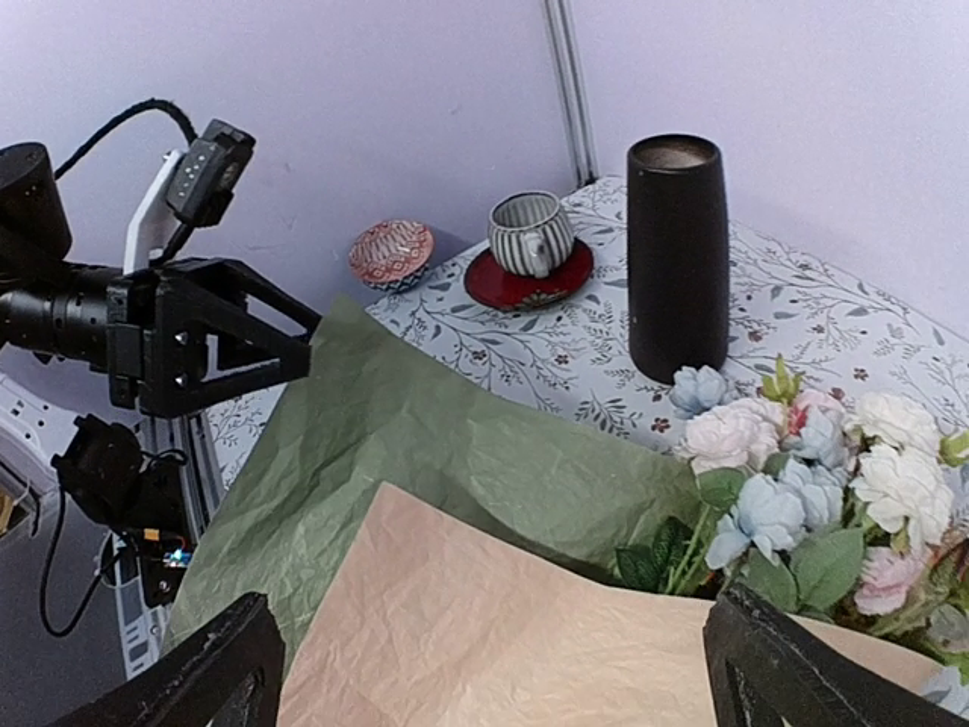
[request] I'm wondering whether the striped cup is less wide than 20 centimetres.
[reply] Yes.
[request] Compute the norm of the vector from the black vase located at [677, 235] to the green paper located at [379, 412]. (in centimeters) Don't use digits.
[reply] Twenty-four centimetres.
[request] Is the black vase nearer the camera than the striped cup, or is it the reverse?
[reply] The black vase.
